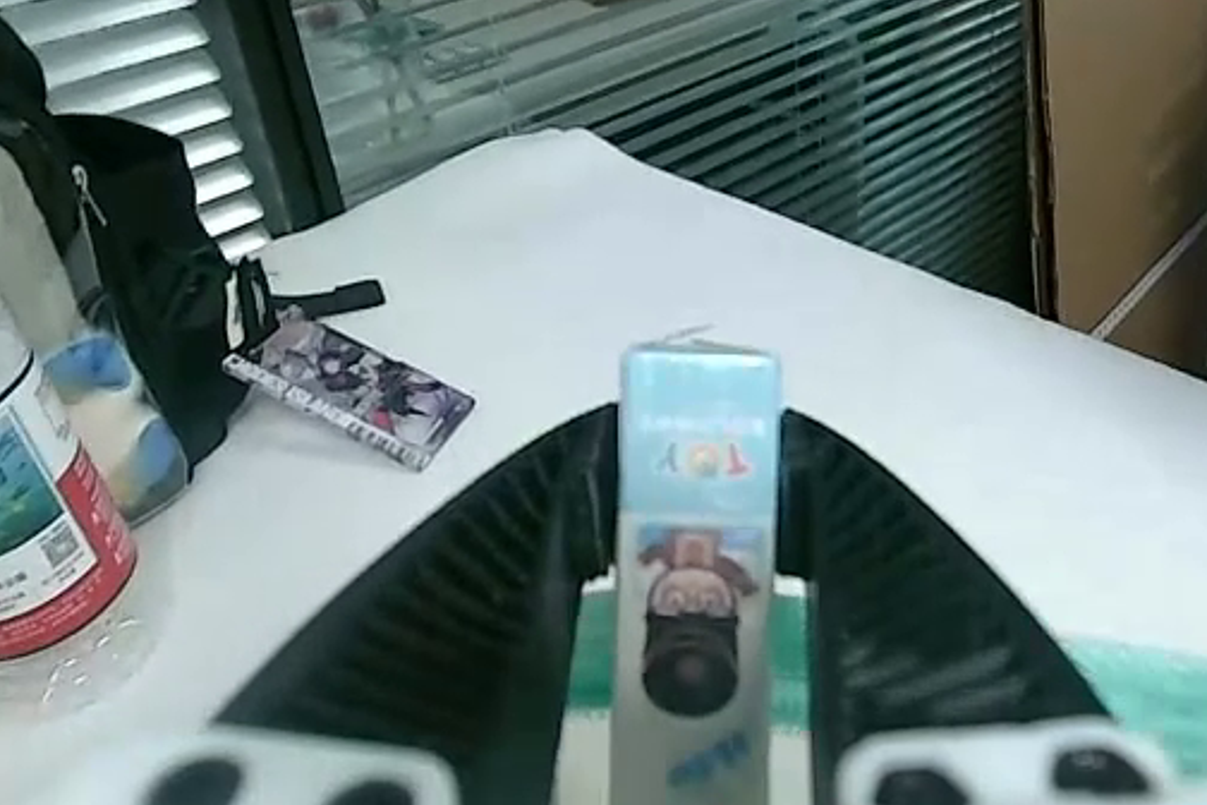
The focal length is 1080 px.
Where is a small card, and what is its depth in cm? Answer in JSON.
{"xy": [350, 386], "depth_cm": 45.3}
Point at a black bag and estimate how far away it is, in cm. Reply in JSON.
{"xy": [118, 274], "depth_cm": 41.0}
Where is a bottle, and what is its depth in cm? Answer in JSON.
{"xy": [8, 499], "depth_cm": 32.2}
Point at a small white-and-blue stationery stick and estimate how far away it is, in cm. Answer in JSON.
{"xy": [698, 590], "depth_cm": 12.8}
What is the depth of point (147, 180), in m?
0.42
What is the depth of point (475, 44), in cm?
73.2
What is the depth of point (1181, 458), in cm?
40.4
